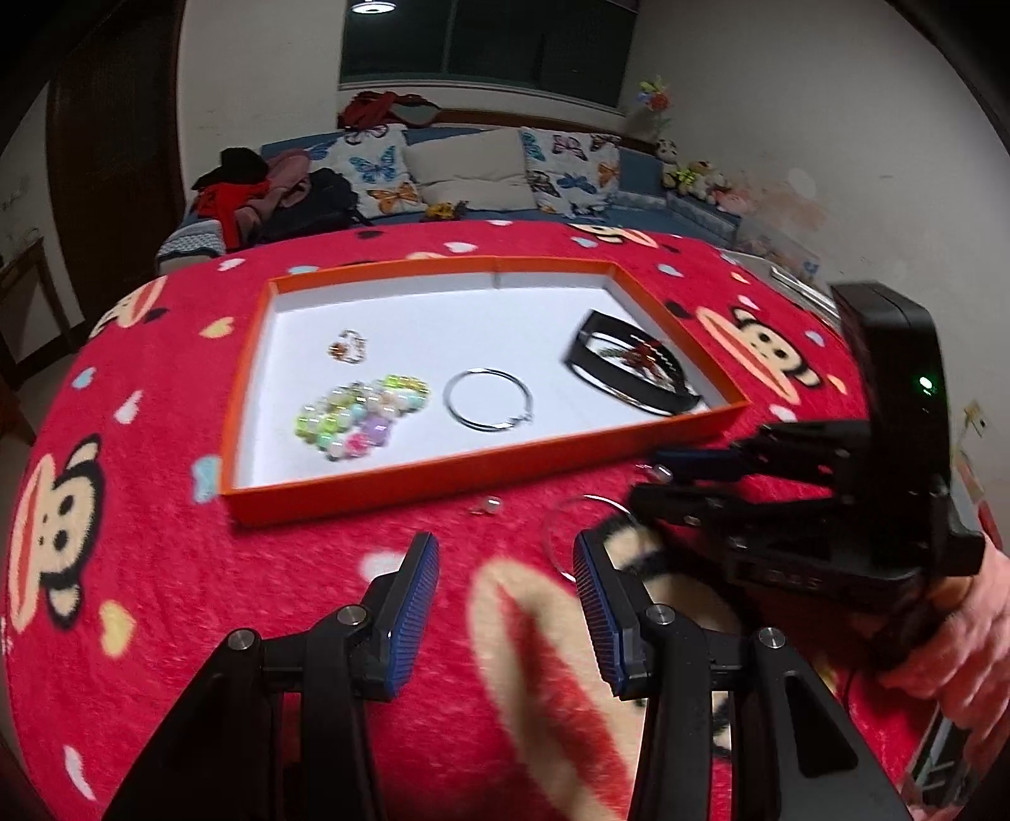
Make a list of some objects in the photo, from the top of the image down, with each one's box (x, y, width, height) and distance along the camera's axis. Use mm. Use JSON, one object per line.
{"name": "white pillow", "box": [310, 125, 115, 94], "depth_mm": 1244}
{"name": "blue sofa", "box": [260, 126, 469, 122], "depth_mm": 1954}
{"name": "white pillow", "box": [405, 128, 132, 83], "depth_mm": 1463}
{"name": "white pillow", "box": [520, 128, 100, 89], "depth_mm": 1591}
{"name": "stuffed toy", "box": [655, 138, 25, 51], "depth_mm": 1847}
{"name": "stuffed toy", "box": [674, 167, 24, 29], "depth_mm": 1780}
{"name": "red cloth", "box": [194, 181, 76, 70], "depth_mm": 824}
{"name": "stuffed toy", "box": [713, 189, 40, 27], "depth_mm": 1615}
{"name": "orange shallow box", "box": [222, 256, 527, 270], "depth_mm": 272}
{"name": "black bracelet", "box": [565, 311, 136, 104], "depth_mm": 231}
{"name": "colorful bead bracelet", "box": [295, 375, 134, 85], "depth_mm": 192}

